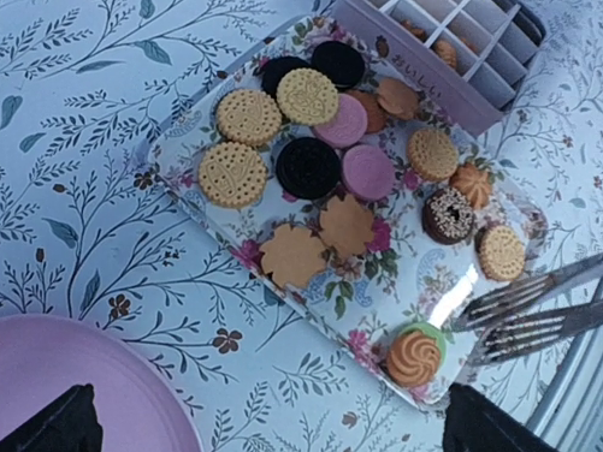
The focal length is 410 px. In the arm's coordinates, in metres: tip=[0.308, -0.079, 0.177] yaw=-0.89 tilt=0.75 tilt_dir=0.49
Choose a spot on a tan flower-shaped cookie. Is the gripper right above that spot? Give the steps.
Tan flower-shaped cookie: at (293, 254)
Going straight down, the gripper lands at: (226, 358)
Offset right in the image ≈ 0.042 m
Offset up in the image ≈ 0.069 m
Image right, in the arm's axes = (cos(yaw), sin(yaw)) = (cos(-0.89), sin(-0.89)) = (0.629, -0.777)
Image up, in the arm's axes = (-sin(yaw), cos(yaw)) = (0.777, 0.629)
Move = offset right × image right + offset up × image up = 0.042 × (0.629, -0.777) + 0.069 × (0.777, 0.629) = (0.080, 0.011) m
Target = tip + move = (0.308, -0.079) + (0.080, 0.011) = (0.388, -0.068) m
Distance to move = √(0.080² + 0.011²) = 0.081 m
Lined up (within 0.02 m)? 0.081 ≥ 0.02, so no
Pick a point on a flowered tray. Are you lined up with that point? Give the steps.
Flowered tray: at (411, 278)
Going straight down, the gripper lands at: (226, 358)
Offset right in the image ≈ 0.136 m
Offset up in the image ≈ 0.055 m
Image right, in the arm's axes = (cos(yaw), sin(yaw)) = (cos(-0.89), sin(-0.89)) = (0.629, -0.777)
Image up, in the arm's axes = (-sin(yaw), cos(yaw)) = (0.777, 0.629)
Move = offset right × image right + offset up × image up = 0.136 × (0.629, -0.777) + 0.055 × (0.777, 0.629) = (0.128, -0.071) m
Target = tip + move = (0.308, -0.079) + (0.128, -0.071) = (0.436, -0.150) m
Distance to move = √(0.128² + (-0.071)²) = 0.146 m
Lined up (within 0.02 m)? 0.146 ≥ 0.02, so no
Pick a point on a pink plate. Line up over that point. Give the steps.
Pink plate: at (21, 361)
Going straight down, the gripper lands at: (226, 358)
Offset right in the image ≈ -0.139 m
Offset up in the image ≈ -0.011 m
Image right, in the arm's axes = (cos(yaw), sin(yaw)) = (cos(-0.89), sin(-0.89)) = (0.629, -0.777)
Image up, in the arm's axes = (-sin(yaw), cos(yaw)) = (0.777, 0.629)
Move = offset right × image right + offset up × image up = -0.139 × (0.629, -0.777) + (-0.011) × (0.777, 0.629) = (-0.096, 0.101) m
Target = tip + move = (0.308, -0.079) + (-0.096, 0.101) = (0.212, 0.022) m
Distance to move = √((-0.096)² + 0.101²) = 0.139 m
Lined up to begin with (within 0.02 m)? 0.139 ≥ 0.02, so no
